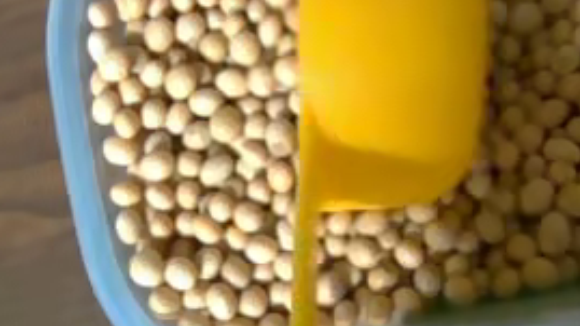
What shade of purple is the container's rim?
It's light blue, not purple.

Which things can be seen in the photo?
A yellow scoop, many round beige beans, a container and a brown surface are in view.

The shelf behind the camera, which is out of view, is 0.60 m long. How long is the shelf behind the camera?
The shelf behind the camera is 0.60 m long.

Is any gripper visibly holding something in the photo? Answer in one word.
No

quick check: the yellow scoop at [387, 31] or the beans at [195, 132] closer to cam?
yellow scoop

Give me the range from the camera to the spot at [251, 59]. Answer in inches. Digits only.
5.8

